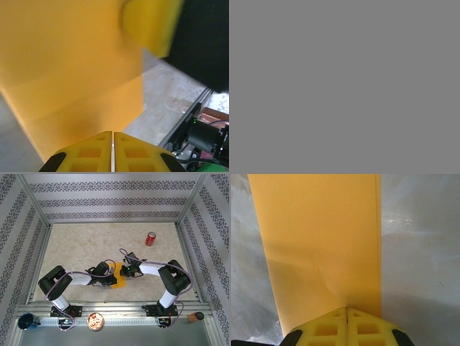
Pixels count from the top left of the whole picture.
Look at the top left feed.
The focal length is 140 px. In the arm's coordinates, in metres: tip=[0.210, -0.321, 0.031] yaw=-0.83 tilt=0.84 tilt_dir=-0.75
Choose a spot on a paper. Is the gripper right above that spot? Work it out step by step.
Paper: pixel (71, 71)
Where the gripper would land: (96, 127)
Gap right in the image ≈ -0.015 m
Gap up in the image ≈ 0.045 m
Image right, in the arm's axes = (cos(yaw), sin(yaw)) = (cos(-0.83), sin(-0.83)) = (0.675, -0.738)
Image up, in the arm's axes = (-sin(yaw), cos(yaw)) = (0.738, 0.675)
Move = gap right × image right + gap up × image up = -0.015 × (0.675, -0.738) + 0.045 × (0.738, 0.675) = (0.023, 0.041) m
Goal = tip + move = (0.210, -0.321) + (0.023, 0.041) = (0.233, -0.280) m
Distance to move = √(0.023² + 0.041²) = 0.047 m
Lined up (within 0.02 m)? 0.047 ≥ 0.02, so no
